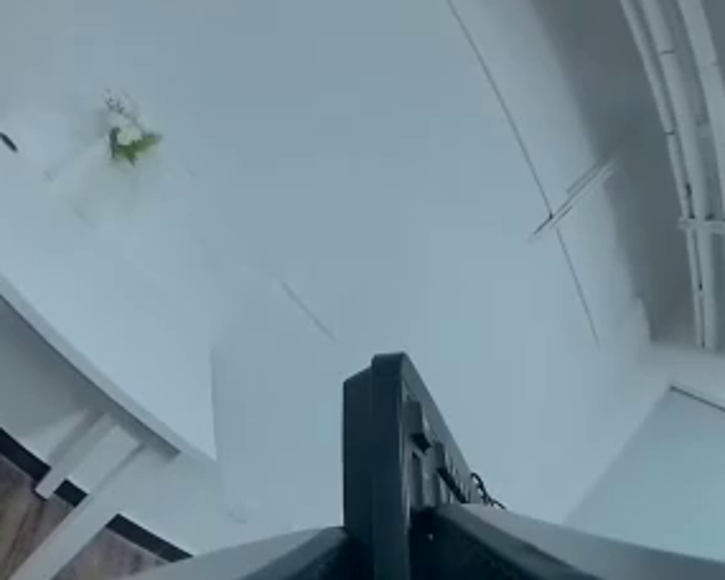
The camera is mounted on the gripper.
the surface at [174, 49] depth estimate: 1.03 metres.
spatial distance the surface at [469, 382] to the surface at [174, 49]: 1.68 metres.
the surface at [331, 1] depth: 1.16 metres.
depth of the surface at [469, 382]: 1.64 metres.
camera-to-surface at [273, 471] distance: 1.38 metres.
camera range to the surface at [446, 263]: 1.49 metres.
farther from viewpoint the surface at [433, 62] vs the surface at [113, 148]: The surface at [433, 62].
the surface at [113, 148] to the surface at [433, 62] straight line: 1.11 metres.
